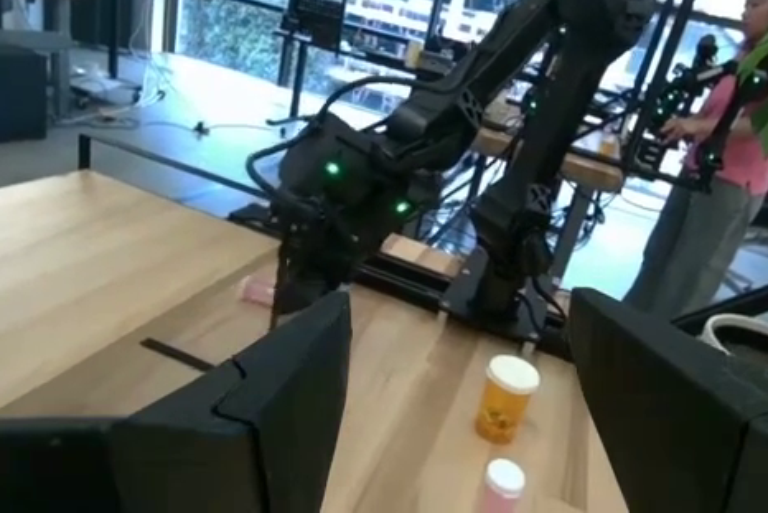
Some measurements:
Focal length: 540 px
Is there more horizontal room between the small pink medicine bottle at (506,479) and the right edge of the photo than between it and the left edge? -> no
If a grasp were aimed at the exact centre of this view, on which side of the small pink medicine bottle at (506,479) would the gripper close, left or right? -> left
